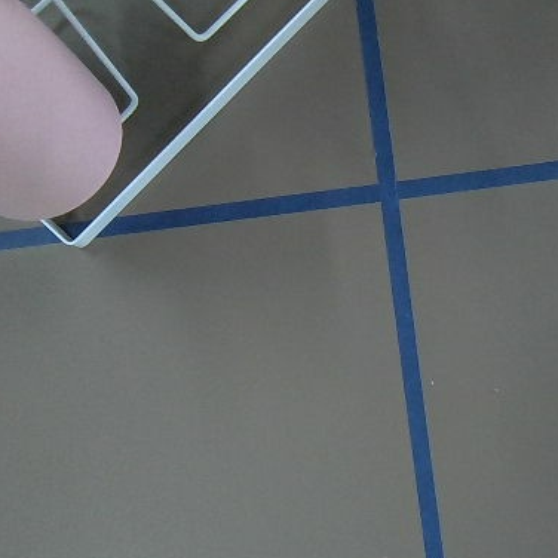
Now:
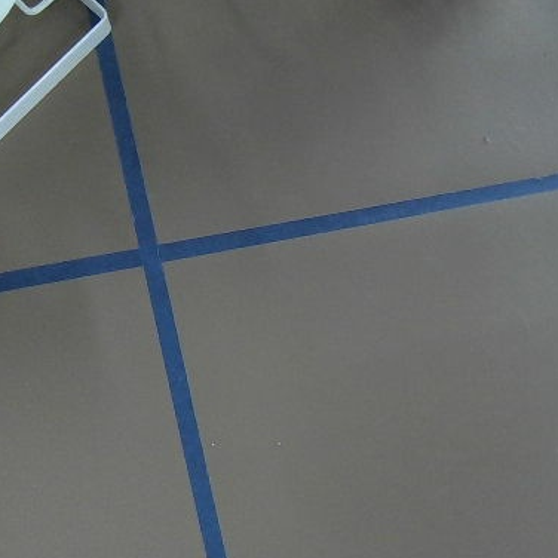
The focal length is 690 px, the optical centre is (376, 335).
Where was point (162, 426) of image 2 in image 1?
[386, 359]
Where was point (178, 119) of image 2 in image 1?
[427, 53]
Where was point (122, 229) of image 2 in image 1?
[364, 163]
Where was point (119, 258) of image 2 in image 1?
[359, 193]
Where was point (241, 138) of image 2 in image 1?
[487, 75]
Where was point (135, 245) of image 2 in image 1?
[375, 180]
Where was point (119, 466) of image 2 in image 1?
[344, 392]
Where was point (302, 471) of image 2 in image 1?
[515, 419]
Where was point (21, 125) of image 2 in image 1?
[279, 55]
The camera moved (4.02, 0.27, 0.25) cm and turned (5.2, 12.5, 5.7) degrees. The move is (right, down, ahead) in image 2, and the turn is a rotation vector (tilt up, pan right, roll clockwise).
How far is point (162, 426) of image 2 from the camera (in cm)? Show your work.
In image 1: (386, 359)
Lens distortion: small
Corrected for the turn = (386, 359) rotated by (-5.2, -12.5, -5.7) degrees = (239, 430)
Shift in x = 239 - 162 = 77 px
Pixels from centre = 239 - 376 = -137 px
Depth = (focal length * move right - pixels from centre * move ahead) / shift = (690 * 4.02 - (-137) * 0.25) / 77 = (2773.8 - (-34.25)) / 77 = 2808.05 / 77 = 36.5 cm
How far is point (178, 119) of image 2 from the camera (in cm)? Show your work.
In image 1: (427, 53)
Lens distortion: small
Corrected for the turn = (427, 53) rotated by (-5.2, -12.5, -5.7) degrees = (252, 125)
Shift in x = 252 - 178 = 74 px
Pixels from centre = 252 - 376 = -124 px
Depth = (focal length * move right - pixels from centre * move ahead) / shift = (690 * 4.02 - (-124) * 0.25) / 74 = (2773.8 - (-31)) / 74 = 2804.8 / 74 = 37.9 cm
